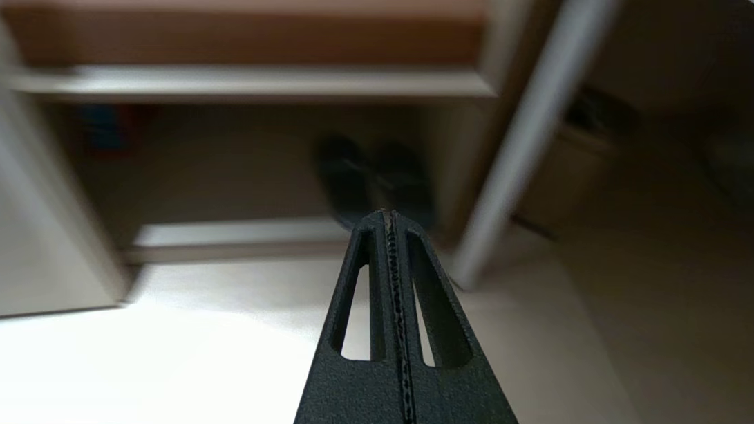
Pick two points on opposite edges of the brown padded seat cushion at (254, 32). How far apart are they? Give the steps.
Physical size ≈ 65.5 cm
Edges: (10, 32), (482, 32)
Size in pixels = 482 - 10 = 472 px
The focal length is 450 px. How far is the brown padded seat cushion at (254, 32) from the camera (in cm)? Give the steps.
Depth = focal length × physical size / size in pixels = 450 × 65.5 / 472 = 62.4 cm
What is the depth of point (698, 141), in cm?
131.8
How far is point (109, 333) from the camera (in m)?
0.849
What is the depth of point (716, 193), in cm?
119.6
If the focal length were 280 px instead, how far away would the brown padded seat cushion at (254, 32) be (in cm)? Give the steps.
Depth = focal length × physical size / size in pixels = 280 × 65.5 / 472 = 38.9 cm
